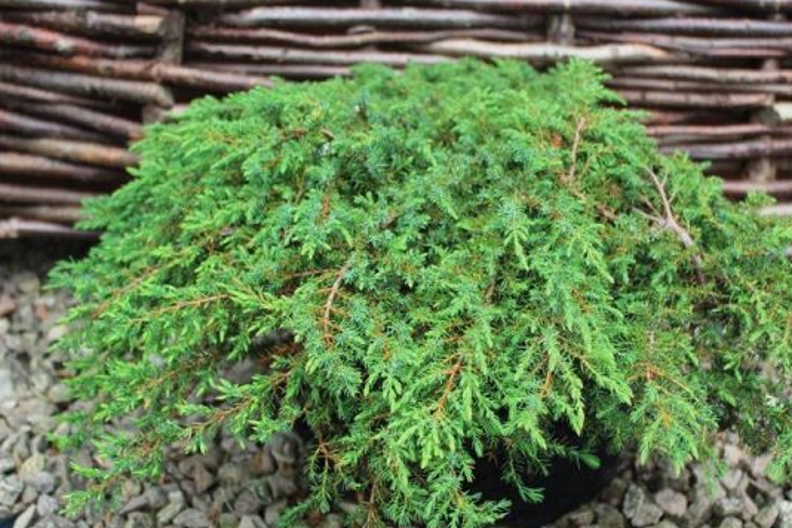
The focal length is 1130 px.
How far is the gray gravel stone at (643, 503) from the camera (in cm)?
76.4
